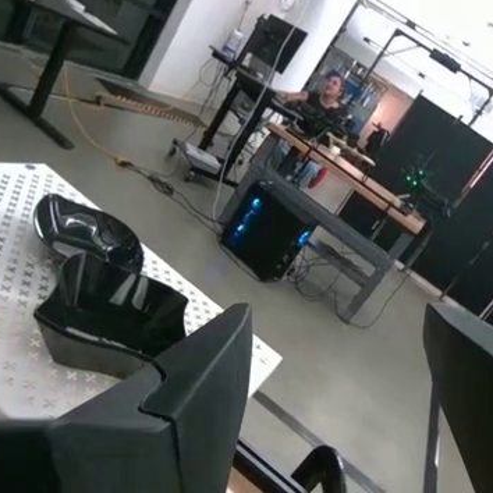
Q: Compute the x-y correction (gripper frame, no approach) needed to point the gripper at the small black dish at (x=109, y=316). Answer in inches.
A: 5.9 left; 4.2 down
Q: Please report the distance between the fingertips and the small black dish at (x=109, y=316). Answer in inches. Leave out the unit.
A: 10.3
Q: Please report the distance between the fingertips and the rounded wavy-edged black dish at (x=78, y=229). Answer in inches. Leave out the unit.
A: 12.3
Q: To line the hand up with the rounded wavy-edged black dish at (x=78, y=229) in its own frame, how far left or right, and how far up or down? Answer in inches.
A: 7.4 left; 2.3 down
